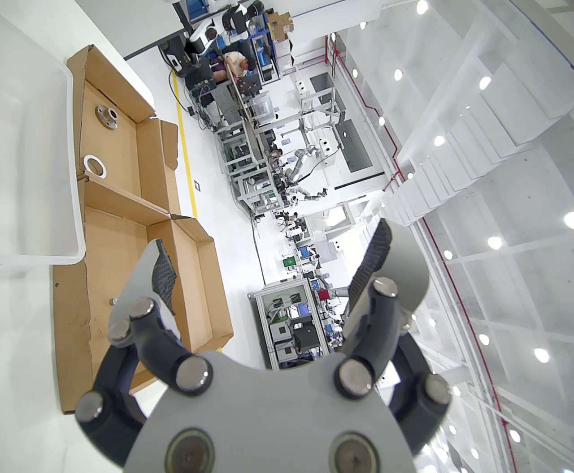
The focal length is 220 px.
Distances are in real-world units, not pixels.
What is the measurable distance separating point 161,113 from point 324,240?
4.877m

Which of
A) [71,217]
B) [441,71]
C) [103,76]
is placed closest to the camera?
[71,217]

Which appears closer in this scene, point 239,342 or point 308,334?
point 239,342

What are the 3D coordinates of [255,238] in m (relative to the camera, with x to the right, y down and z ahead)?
(-0.475, 0.221, 4.407)

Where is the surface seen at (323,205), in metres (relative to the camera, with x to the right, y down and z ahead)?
(1.219, -0.614, 5.893)

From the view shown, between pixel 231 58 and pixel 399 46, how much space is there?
3.173 metres

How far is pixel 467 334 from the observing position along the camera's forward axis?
4552 millimetres

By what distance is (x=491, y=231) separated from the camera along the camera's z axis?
3326 millimetres

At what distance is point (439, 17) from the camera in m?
2.843

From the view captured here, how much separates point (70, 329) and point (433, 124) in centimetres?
484.1

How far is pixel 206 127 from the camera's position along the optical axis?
3531 mm

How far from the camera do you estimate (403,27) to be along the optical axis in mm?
3537

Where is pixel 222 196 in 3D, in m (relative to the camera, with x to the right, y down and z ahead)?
(-0.855, -0.476, 3.276)

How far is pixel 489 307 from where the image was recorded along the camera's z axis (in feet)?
12.662

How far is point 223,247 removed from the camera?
9.010ft

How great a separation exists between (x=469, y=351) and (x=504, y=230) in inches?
129.08

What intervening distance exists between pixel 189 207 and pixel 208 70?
2337 millimetres

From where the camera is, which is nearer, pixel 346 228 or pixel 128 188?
pixel 128 188

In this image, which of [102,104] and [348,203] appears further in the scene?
[348,203]

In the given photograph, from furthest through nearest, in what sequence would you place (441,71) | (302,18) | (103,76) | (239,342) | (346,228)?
1. (346,228)
2. (302,18)
3. (441,71)
4. (239,342)
5. (103,76)

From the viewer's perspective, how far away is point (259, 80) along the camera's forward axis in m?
3.599

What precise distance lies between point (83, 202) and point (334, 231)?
602.0 cm

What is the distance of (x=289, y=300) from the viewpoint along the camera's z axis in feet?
9.960
